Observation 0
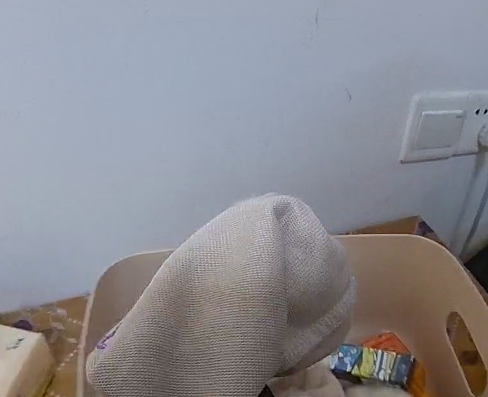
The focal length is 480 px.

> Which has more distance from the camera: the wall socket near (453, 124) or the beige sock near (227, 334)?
the wall socket
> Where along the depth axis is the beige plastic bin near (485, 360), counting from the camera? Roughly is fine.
~33 cm
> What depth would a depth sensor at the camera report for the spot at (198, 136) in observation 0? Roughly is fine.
~44 cm
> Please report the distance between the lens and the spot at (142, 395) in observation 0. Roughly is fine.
~11 cm
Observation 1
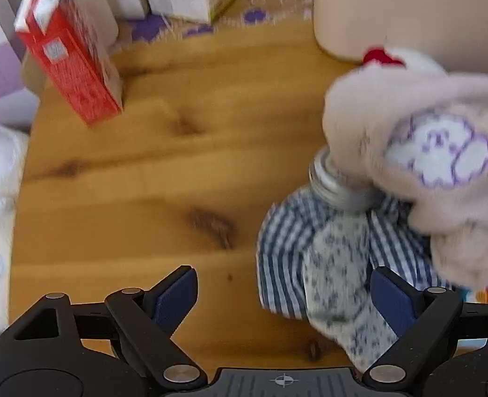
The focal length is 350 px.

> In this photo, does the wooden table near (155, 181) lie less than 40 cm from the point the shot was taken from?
yep
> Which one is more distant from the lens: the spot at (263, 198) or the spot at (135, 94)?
the spot at (135, 94)
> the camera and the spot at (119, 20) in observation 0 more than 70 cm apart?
nope
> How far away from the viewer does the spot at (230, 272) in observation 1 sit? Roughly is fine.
~23 cm
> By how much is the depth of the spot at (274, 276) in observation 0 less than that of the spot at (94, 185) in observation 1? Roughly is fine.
15 cm
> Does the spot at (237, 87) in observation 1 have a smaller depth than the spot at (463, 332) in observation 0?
yep
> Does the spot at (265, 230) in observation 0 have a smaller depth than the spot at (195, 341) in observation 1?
yep
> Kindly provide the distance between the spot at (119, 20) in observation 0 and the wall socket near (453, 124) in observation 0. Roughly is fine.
~41 cm
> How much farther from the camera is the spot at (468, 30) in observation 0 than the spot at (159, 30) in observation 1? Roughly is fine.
16 cm
